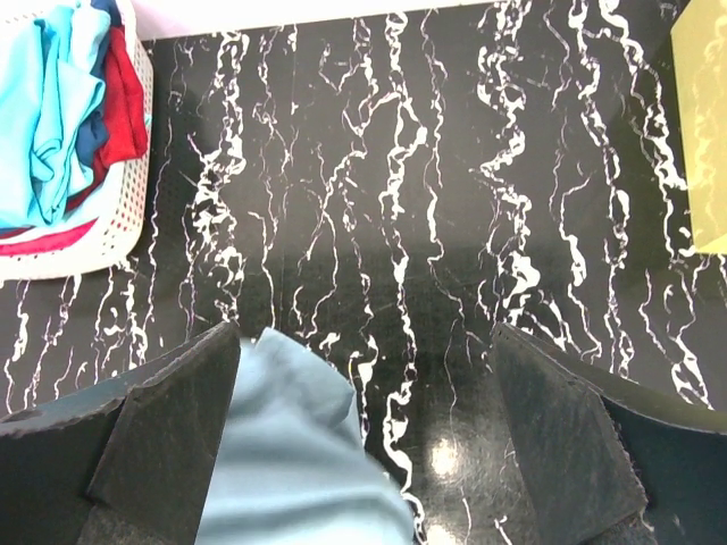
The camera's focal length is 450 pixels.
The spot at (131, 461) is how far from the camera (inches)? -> roughly 3.3 in
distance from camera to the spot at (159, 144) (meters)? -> roughly 0.544 m
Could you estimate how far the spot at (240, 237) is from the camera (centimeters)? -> roughly 49.5 cm
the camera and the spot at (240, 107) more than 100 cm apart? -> no
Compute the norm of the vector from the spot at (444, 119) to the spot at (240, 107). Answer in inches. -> roughly 9.8 in
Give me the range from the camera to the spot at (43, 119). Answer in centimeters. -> roughly 40.9 cm
